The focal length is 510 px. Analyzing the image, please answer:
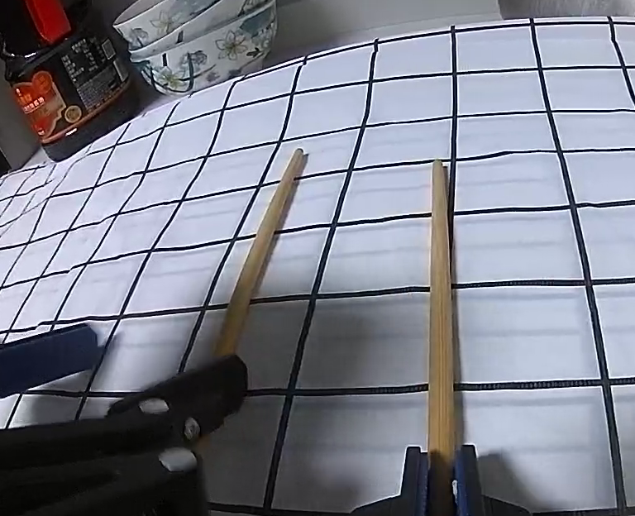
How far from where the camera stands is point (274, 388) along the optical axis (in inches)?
6.21

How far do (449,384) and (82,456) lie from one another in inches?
3.89

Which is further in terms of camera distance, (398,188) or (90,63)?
(90,63)

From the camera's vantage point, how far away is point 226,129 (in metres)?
0.303

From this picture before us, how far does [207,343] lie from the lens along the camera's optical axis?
0.184 metres

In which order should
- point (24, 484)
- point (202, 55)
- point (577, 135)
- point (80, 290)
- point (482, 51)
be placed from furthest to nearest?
point (202, 55)
point (482, 51)
point (80, 290)
point (577, 135)
point (24, 484)

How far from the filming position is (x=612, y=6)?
0.259 m

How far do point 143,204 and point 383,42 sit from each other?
0.171 m

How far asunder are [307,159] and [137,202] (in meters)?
0.106

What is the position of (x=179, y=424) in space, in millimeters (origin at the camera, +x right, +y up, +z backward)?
(-36, -39, -119)

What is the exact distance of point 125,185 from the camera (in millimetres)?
311

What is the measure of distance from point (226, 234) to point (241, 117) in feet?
0.344

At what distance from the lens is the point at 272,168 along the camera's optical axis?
0.857ft

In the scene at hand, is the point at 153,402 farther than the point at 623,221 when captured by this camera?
No

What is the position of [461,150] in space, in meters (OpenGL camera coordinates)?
(0.063, 0.051, -0.222)

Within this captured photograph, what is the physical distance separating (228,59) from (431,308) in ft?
0.867

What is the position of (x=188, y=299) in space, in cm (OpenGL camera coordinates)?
(-5.4, -1.6, -20.6)

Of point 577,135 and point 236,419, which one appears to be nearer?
point 236,419

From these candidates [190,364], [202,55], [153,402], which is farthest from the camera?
[202,55]

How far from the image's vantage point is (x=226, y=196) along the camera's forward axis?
257 millimetres

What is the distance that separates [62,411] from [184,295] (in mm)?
72

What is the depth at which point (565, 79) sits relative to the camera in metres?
0.240

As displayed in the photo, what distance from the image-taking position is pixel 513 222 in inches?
7.01
